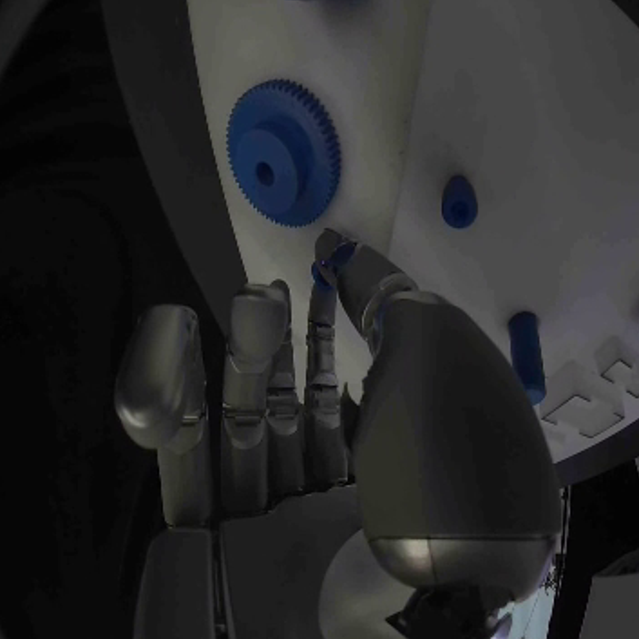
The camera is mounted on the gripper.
Question: closer one? the spot at [344, 212] / the spot at [475, 192]
Answer: the spot at [475, 192]

Question: For the spot at [462, 185] and the spot at [290, 267], whose distance to the camera is larger?
Answer: the spot at [290, 267]

Question: What's the distance from my viewpoint to the spot at [451, 259] in inches?
Answer: roughly 4.1 inches

Question: From where this photo was taken, how far away is the spot at [558, 252] in inches?
Answer: roughly 2.8 inches

Question: Estimate how far from the lens the spot at [487, 152] is. [inches]
Answer: roughly 2.7 inches

